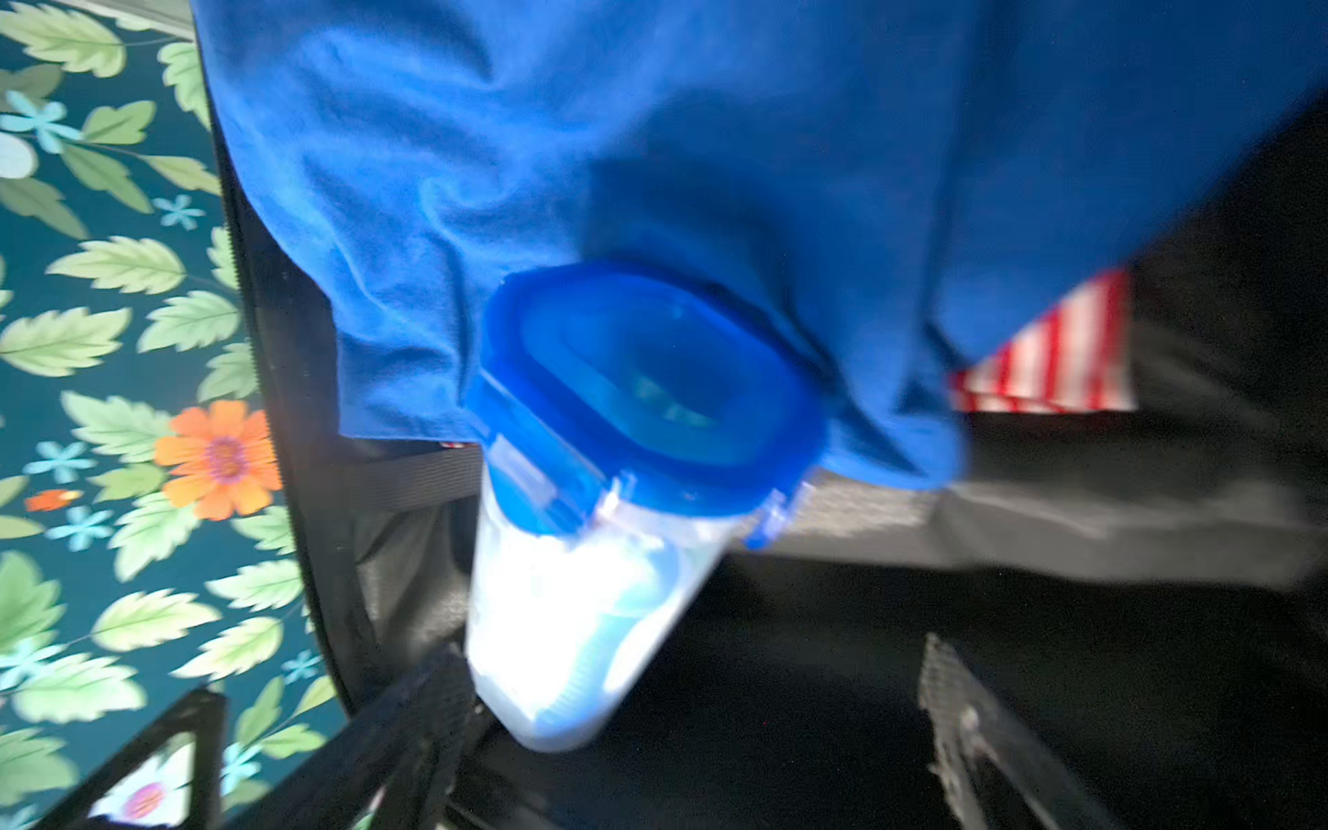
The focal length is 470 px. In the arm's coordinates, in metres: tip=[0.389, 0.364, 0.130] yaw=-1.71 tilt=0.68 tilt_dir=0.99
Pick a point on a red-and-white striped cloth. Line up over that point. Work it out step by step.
Red-and-white striped cloth: pixel (1041, 360)
Spot straight below the gripper: (818, 524)
Gap right in the picture ~ 0.054 m
Gap up in the picture ~ 0.056 m
Picture right, in the arm's axes = (cos(yaw), sin(yaw)) = (cos(-1.71), sin(-1.71)) = (-0.139, -0.990)
Picture up, in the arm's axes = (-sin(yaw), cos(yaw)) = (0.990, -0.139)
Move = gap right * picture right + gap up * picture up = 0.054 * (-0.139, -0.990) + 0.056 * (0.990, -0.139) = (0.048, -0.061) m
New position = tip + move = (0.389, 0.364) + (0.048, -0.061) = (0.437, 0.303) m
Distance to move = sqrt(0.048**2 + (-0.061)**2) = 0.078 m
Lined up to begin with (within 0.02 m)? 0.078 >= 0.02, so no
